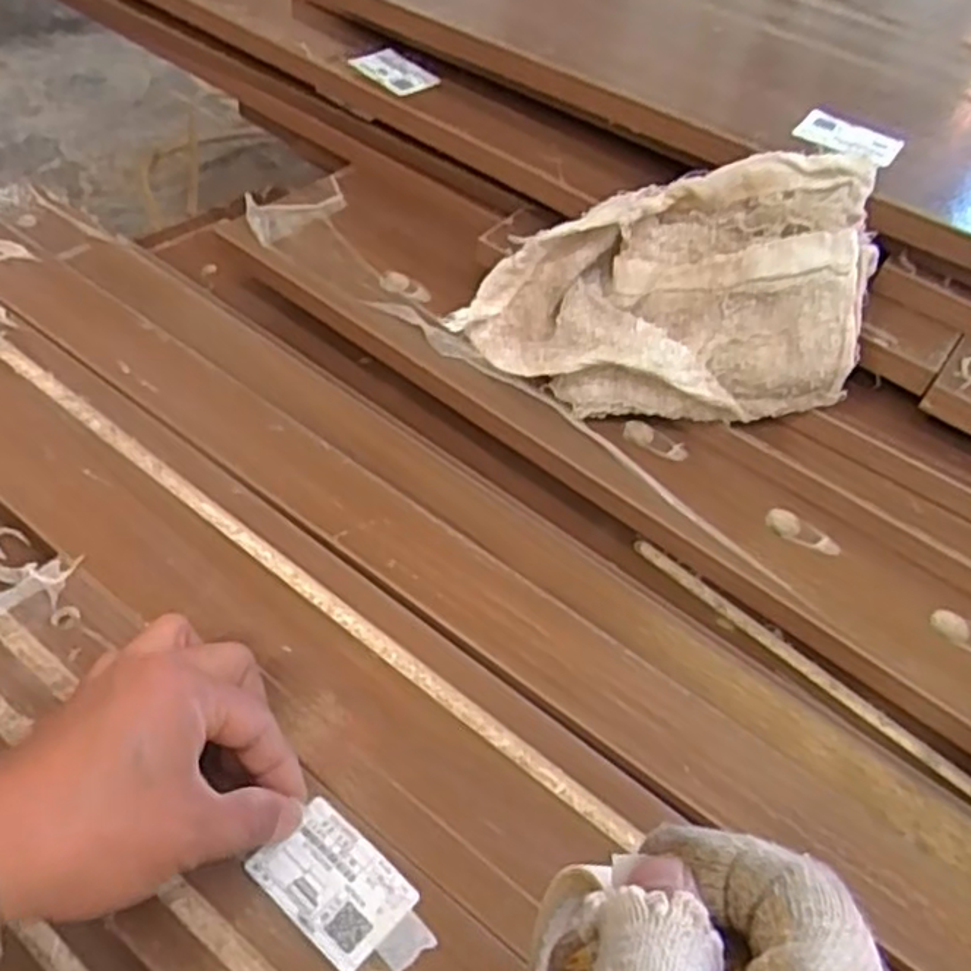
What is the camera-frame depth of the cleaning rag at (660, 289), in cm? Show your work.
Edges: (444, 321), (861, 318)
Actual span across the view ≈ 24.2 cm
Apparent span = √((861 - 444)² + (321 - 318)²) = 417 px
Focal length ≈ 900 px
Distance = focal length × actual span / apparent span = 900 × 24.2 / 417 = 52.2 cm
